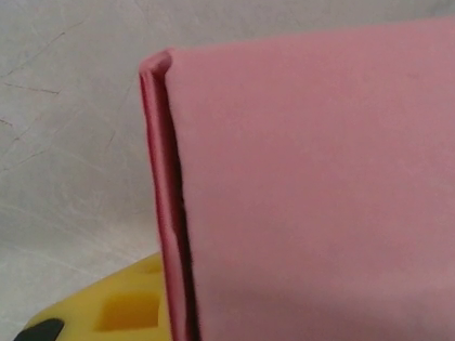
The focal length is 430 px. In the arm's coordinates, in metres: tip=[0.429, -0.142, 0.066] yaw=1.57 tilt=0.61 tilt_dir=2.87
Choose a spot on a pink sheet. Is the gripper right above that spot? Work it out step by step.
Pink sheet: at (358, 182)
Where the gripper would land: (178, 240)
Error right in the image ≈ 0.004 m
Error up in the image ≈ 0.022 m
Image right, in the arm's axes = (cos(yaw), sin(yaw)) = (cos(1.57), sin(1.57)) = (0.001, 1.000)
Image up, in the arm's axes = (-sin(yaw), cos(yaw)) = (-1.000, 0.001)
Move = error right × image right + error up × image up = 0.004 × (0.001, 1.000) + 0.022 × (-1.000, 0.001) = (-0.022, 0.004) m
New position = tip + move = (0.429, -0.142) + (-0.022, 0.004) = (0.407, -0.138) m
Distance to move = √((-0.022)² + 0.004²) = 0.022 m
Lined up (within 0.02 m)? 0.022 ≥ 0.02, so no
